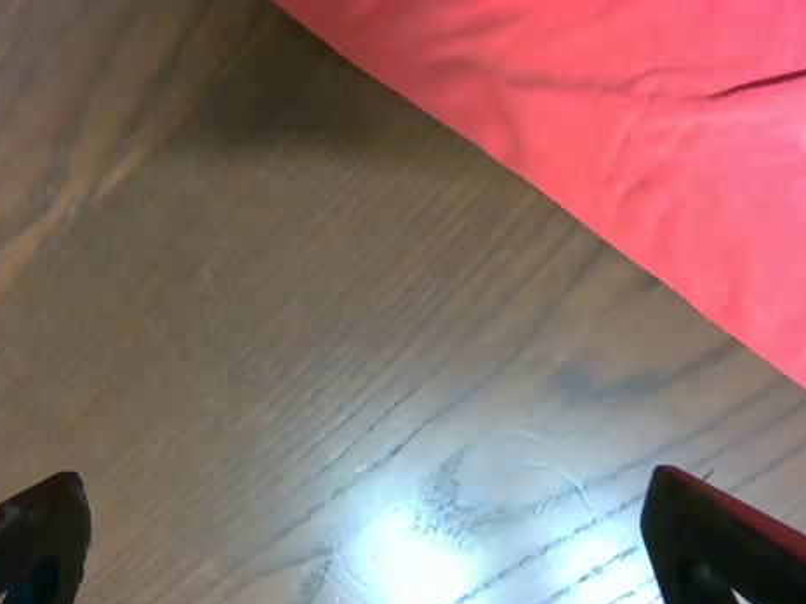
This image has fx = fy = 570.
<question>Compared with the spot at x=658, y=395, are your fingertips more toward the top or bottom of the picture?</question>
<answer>bottom</answer>
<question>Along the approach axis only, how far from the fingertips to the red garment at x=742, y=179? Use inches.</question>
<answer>5.6 inches</answer>
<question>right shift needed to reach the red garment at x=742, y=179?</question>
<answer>yes</answer>
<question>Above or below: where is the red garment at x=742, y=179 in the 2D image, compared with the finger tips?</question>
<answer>above</answer>
